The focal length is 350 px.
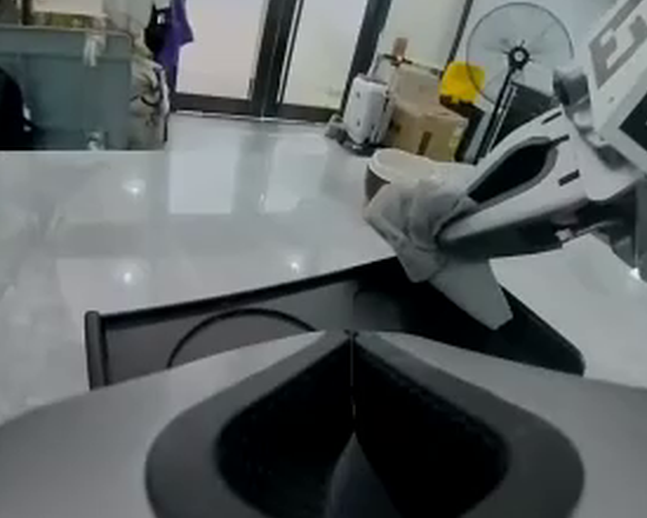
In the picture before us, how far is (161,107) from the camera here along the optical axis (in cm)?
197.2

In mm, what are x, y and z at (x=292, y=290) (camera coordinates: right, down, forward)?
(-18, 19, 214)

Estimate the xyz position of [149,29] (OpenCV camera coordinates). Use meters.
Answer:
(-1.058, -1.273, 1.691)

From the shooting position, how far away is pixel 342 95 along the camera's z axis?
111.88 inches

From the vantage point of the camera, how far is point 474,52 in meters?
2.53

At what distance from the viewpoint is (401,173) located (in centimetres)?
43.5

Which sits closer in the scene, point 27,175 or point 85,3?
point 27,175

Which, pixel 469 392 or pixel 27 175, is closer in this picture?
pixel 469 392

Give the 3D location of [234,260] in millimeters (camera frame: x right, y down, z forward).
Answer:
(-81, 2, 329)

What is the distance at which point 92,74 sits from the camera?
1.51 m

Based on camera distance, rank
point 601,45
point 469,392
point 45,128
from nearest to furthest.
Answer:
1. point 469,392
2. point 601,45
3. point 45,128

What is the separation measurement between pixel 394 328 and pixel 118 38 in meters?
2.00

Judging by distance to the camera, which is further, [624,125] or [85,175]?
[85,175]

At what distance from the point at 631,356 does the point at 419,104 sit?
254.4 centimetres

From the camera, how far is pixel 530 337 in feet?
0.73

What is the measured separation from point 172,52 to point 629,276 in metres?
2.43

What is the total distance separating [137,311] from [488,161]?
23.4 centimetres

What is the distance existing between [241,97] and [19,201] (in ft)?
8.47

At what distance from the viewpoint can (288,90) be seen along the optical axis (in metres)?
2.65

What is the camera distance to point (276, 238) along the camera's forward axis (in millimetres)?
368

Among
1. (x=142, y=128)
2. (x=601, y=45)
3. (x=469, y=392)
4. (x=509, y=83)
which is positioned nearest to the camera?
(x=469, y=392)

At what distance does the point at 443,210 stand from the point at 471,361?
0.471ft

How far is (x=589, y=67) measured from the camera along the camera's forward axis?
133mm
